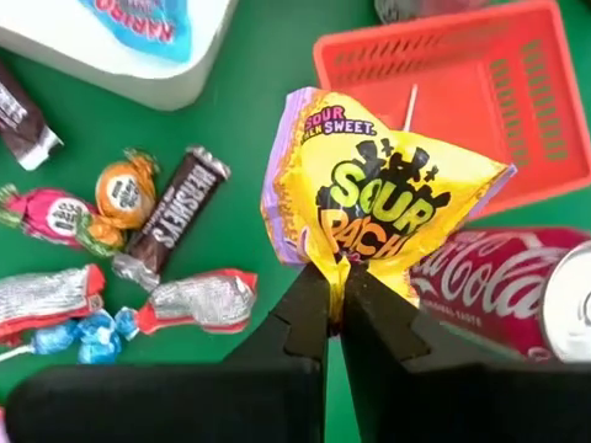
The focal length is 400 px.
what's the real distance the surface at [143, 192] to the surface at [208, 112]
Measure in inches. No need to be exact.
3 in

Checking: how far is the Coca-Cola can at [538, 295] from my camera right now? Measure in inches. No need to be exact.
6 in

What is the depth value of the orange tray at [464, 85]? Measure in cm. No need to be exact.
28 cm

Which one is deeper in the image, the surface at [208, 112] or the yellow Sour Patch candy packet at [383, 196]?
the surface at [208, 112]

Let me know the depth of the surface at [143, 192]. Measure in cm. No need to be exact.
22 cm

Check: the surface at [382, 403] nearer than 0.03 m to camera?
nope

